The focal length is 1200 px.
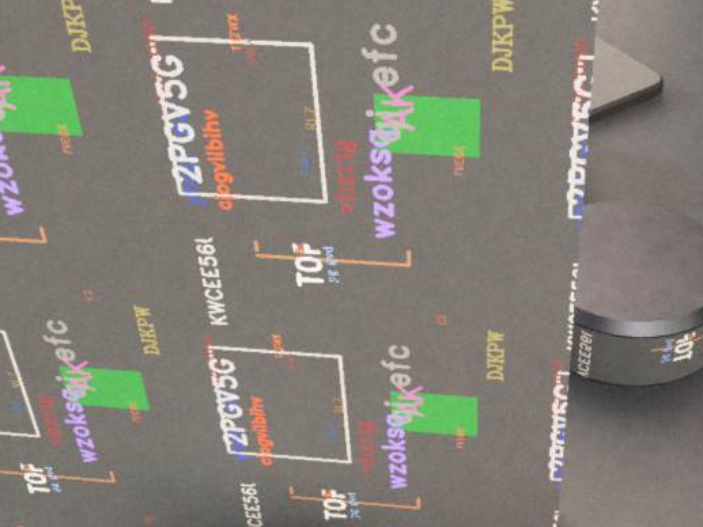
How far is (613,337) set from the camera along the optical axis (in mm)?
450

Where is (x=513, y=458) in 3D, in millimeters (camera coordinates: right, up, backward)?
(46, -55, -336)

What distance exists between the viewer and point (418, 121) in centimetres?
26.9

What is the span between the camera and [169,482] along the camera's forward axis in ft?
1.211

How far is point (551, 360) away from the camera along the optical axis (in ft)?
1.015

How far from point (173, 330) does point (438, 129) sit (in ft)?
0.330

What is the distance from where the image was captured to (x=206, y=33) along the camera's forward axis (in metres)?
0.265

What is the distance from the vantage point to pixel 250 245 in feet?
0.990

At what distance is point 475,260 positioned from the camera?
0.292 meters

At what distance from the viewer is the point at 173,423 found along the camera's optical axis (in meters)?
0.351

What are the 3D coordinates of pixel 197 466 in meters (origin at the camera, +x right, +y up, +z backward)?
(-0.046, -0.061, -0.362)

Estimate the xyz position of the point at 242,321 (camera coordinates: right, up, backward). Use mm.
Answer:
(-29, -15, -319)

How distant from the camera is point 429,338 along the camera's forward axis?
31.2cm
